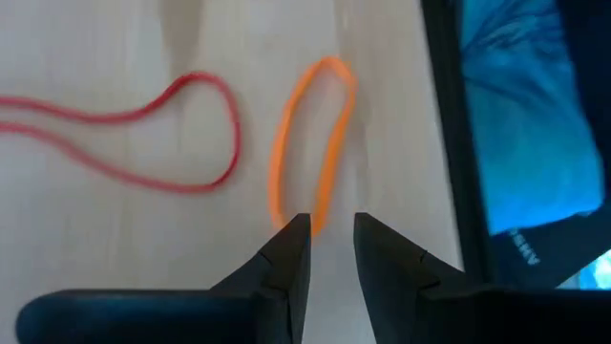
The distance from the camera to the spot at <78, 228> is 0.100 meters.
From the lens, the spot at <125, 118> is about 0.109 meters away.
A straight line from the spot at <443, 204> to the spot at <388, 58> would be 0.076 meters long.
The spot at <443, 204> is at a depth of 0.150 meters.
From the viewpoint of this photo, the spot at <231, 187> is 0.118 meters away.
